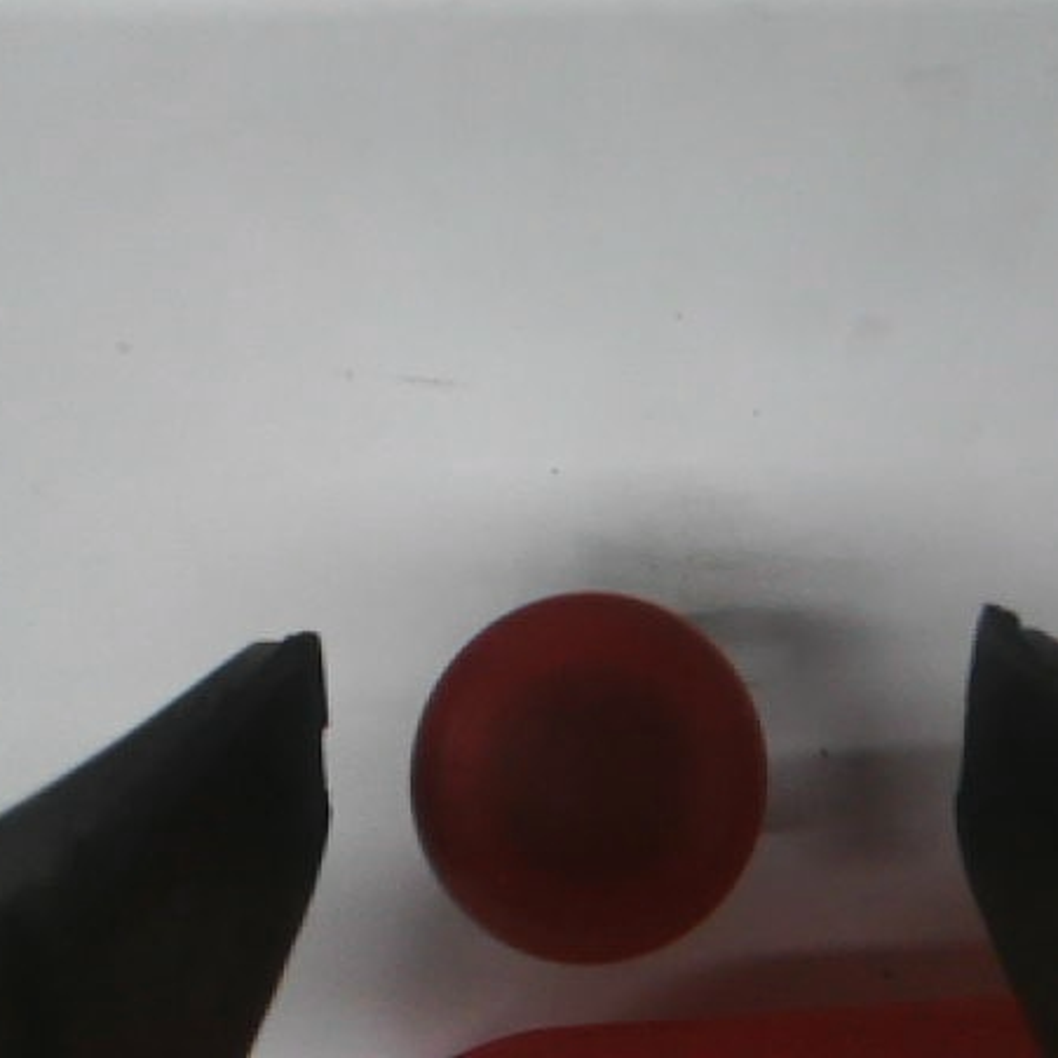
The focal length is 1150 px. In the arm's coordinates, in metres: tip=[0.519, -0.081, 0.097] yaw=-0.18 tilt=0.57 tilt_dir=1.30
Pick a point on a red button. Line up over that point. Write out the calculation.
Red button: at (589, 751)
Where the gripper would land: (637, 777)
Offset right in the picture ≈ -0.004 m
Offset up in the picture ≈ 0.002 m
Picture right, in the arm's axes = (cos(yaw), sin(yaw)) = (cos(-0.18), sin(-0.18)) = (0.984, -0.179)
Picture up, in the arm's axes = (-sin(yaw), cos(yaw)) = (0.179, 0.984)
Move = offset right × picture right + offset up × picture up = -0.004 × (0.984, -0.179) + 0.002 × (0.179, 0.984) = (-0.004, 0.003) m
Target = tip + move = (0.519, -0.081) + (-0.004, 0.003) = (0.515, -0.078) m
Distance to move = √((-0.004)² + 0.003²) = 0.005 m
Lined up before the move (within 0.02 m)? 0.005 < 0.02, so yes
